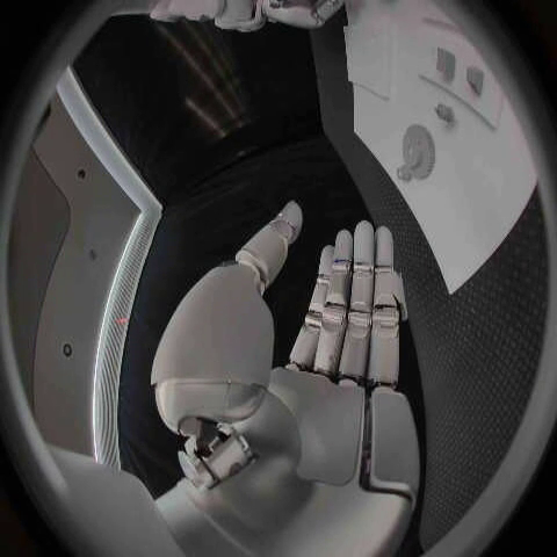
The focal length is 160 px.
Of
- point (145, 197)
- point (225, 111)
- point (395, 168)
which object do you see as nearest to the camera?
point (395, 168)

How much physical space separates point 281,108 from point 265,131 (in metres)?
0.220

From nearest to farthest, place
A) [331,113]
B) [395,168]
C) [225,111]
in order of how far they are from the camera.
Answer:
1. [395,168]
2. [331,113]
3. [225,111]

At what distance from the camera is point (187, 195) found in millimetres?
1391

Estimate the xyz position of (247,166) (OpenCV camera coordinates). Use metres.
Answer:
(-0.313, -0.835, 1.306)

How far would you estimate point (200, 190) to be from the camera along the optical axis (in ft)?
4.462

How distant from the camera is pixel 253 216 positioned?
3.468ft

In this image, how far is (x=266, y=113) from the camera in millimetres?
963

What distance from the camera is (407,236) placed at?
0.224 metres

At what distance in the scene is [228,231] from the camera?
1063 millimetres

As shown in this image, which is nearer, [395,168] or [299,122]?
[395,168]

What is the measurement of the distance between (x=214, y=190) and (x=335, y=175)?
1.062 meters

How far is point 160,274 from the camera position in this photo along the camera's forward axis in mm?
1102

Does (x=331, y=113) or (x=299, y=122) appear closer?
(x=331, y=113)

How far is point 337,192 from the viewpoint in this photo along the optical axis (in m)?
0.976

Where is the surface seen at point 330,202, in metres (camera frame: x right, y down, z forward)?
(0.316, -0.396, 0.949)

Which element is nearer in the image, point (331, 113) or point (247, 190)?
point (331, 113)

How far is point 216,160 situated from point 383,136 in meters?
1.485

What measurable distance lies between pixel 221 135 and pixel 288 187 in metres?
0.692

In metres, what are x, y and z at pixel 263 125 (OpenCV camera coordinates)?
(-0.143, -1.005, 1.060)

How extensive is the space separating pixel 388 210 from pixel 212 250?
1039mm

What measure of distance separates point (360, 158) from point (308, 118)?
1.071 meters

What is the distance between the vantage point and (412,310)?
24.3 centimetres
